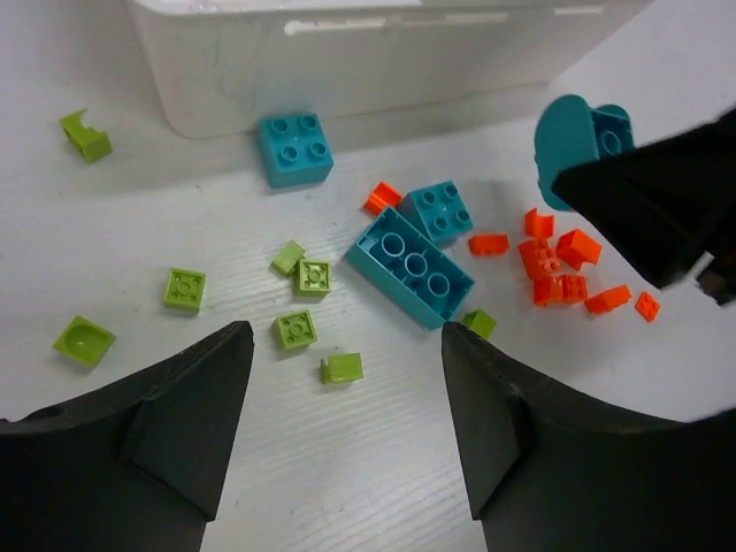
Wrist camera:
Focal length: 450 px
i wonder if the orange lego at (576, 247) is wider than 70mm
Yes or no?
Answer:
No.
To grasp the blue square brick at (292, 143), what opening width is needed, in millimeters?
Answer:
I'd say 35mm.
which is nearer, the orange lego at (576, 247) or the lime-green brick at (85, 342)
Answer:
It looks like the lime-green brick is nearer.
